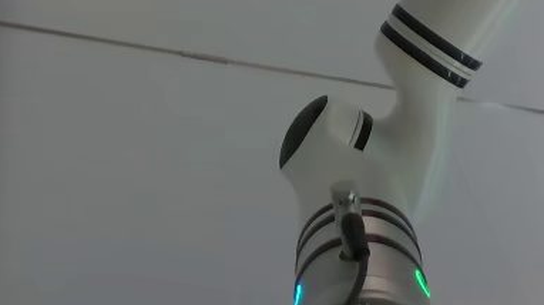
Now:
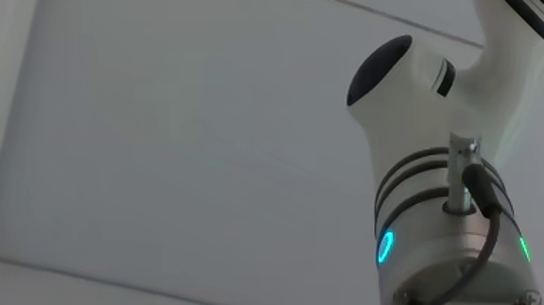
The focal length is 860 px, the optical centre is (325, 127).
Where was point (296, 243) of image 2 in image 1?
out of view
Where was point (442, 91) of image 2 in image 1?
[359, 145]
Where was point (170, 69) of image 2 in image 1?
[124, 162]
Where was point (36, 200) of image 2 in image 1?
out of view
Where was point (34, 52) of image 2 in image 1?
out of view
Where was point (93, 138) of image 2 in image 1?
[59, 242]
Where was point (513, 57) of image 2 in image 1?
[420, 98]
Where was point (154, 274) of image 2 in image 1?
out of view
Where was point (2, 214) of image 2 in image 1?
out of view
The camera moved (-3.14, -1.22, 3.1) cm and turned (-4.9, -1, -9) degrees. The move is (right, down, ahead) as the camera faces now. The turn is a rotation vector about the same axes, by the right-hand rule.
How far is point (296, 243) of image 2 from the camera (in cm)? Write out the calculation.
Same point in image 1: out of view, so can't triangulate
Depth by eye ≈ 89.2 cm
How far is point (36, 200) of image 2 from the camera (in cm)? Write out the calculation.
Same point in image 1: out of view, so can't triangulate
Depth by eye ≈ 84.7 cm
